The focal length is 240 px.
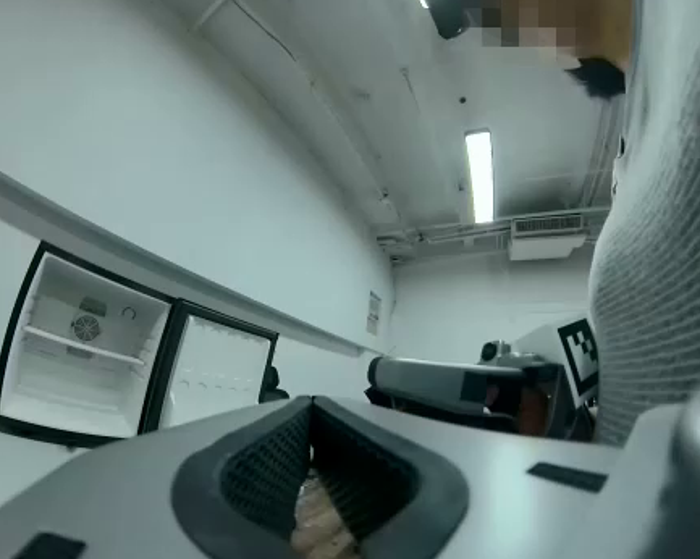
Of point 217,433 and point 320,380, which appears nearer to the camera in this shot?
point 217,433

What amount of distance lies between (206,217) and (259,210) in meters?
0.45

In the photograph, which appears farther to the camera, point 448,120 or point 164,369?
point 448,120

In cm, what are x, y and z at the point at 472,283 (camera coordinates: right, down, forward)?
(181.1, 6.1, 351.5)

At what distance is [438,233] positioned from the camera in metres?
3.45

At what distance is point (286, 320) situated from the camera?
78.12 inches

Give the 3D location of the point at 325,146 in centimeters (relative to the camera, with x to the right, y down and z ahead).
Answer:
(-21.0, -133.7, 225.8)

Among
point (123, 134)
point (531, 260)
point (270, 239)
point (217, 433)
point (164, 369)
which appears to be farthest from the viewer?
point (531, 260)

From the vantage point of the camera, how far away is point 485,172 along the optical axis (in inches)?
77.17

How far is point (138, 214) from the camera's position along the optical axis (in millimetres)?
935

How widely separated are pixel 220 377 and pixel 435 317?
10.898 ft

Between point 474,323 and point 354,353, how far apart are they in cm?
175.1

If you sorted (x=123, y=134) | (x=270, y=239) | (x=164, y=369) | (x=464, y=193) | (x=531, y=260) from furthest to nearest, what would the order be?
1. (x=531, y=260)
2. (x=464, y=193)
3. (x=270, y=239)
4. (x=123, y=134)
5. (x=164, y=369)

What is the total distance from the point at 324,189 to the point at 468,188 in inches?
68.41

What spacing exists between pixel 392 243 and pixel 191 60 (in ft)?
10.40

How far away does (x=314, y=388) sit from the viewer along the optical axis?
7.279 feet

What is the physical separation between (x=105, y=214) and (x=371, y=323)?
292.0 cm

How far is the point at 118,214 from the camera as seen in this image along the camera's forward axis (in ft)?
2.78

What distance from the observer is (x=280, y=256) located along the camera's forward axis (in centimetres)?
183.7

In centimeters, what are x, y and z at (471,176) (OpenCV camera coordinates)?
(110.3, -90.2, 204.3)

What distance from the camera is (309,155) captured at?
224.9cm

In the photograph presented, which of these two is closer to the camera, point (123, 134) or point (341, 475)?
point (341, 475)

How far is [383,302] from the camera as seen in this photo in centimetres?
359.9
